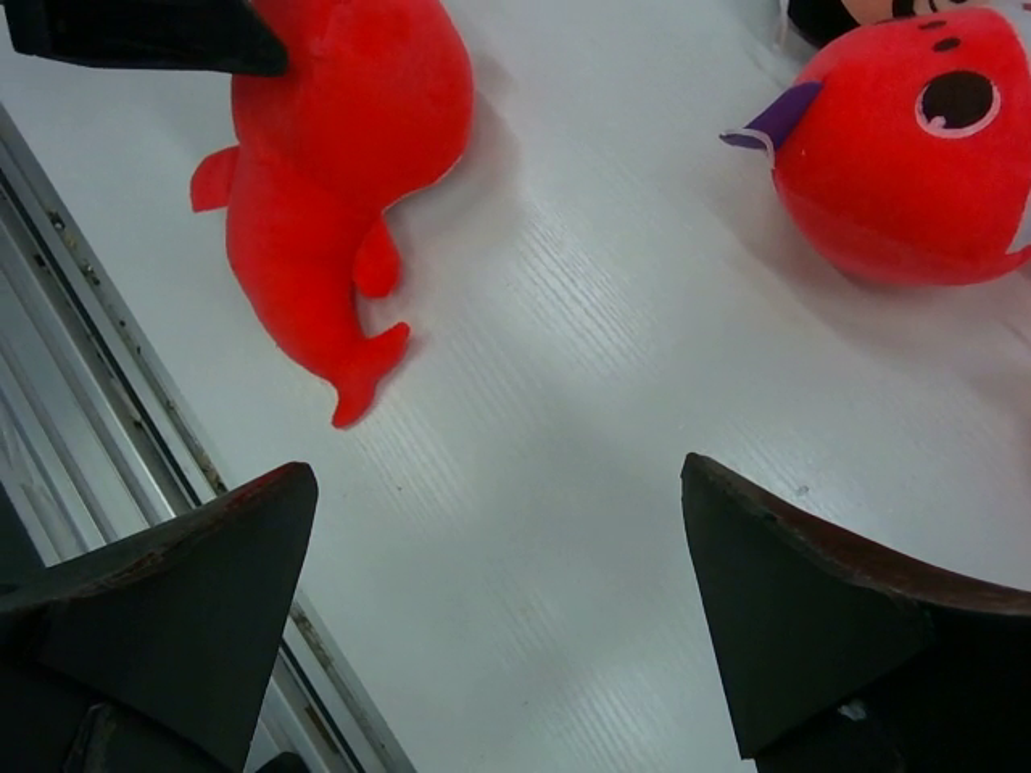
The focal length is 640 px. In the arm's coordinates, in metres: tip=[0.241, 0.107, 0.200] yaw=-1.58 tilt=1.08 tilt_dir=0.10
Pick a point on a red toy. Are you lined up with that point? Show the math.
Red toy: at (366, 119)
Going straight down, the gripper lands at: (578, 495)
Gap right in the picture: about -0.083 m
Gap up in the picture: about 0.166 m
Picture right, in the arm's axes = (cos(yaw), sin(yaw)) = (cos(-1.58), sin(-1.58)) = (-0.009, -1.000)
Picture up, in the arm's axes = (-sin(yaw), cos(yaw)) = (1.000, -0.009)
Move = gap right * picture right + gap up * picture up = -0.083 * (-0.009, -1.000) + 0.166 * (1.000, -0.009) = (0.167, 0.082) m
Goal = tip + move = (0.241, 0.107) + (0.167, 0.082) = (0.408, 0.189) m
Length of the move = sqrt(0.167^2 + 0.082^2) = 0.186 m
Lined up (within 0.02 m)? 0.186 >= 0.02, so no
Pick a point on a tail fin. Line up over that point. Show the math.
Tail fin: at (380, 353)
Going straight down, the gripper lands at: (578, 495)
Gap right in the picture: about -0.102 m
Gap up in the picture: about 0.075 m
Picture right, in the arm's axes = (cos(yaw), sin(yaw)) = (cos(-1.58), sin(-1.58)) = (-0.009, -1.000)
Picture up, in the arm's axes = (-sin(yaw), cos(yaw)) = (1.000, -0.009)
Move = gap right * picture right + gap up * picture up = -0.102 * (-0.009, -1.000) + 0.075 * (1.000, -0.009) = (0.076, 0.101) m
Goal = tip + move = (0.241, 0.107) + (0.076, 0.101) = (0.317, 0.208) m
Length of the move = sqrt(0.076^2 + 0.101^2) = 0.126 m
Lined up before the move (within 0.02 m)? 0.126 >= 0.02, so no
